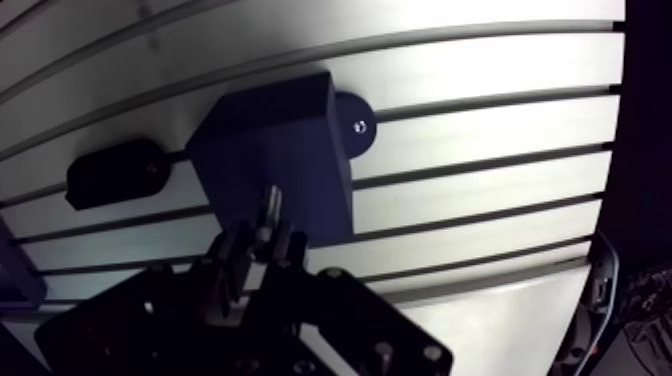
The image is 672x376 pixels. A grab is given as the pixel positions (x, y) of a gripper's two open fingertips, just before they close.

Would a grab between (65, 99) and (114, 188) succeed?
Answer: No

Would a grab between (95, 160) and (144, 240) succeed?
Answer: No

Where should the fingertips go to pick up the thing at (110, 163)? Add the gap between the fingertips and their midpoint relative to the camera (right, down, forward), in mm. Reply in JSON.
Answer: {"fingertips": [[61, 139], [108, 220]], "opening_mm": 84, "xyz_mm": [-208, -14, 274]}

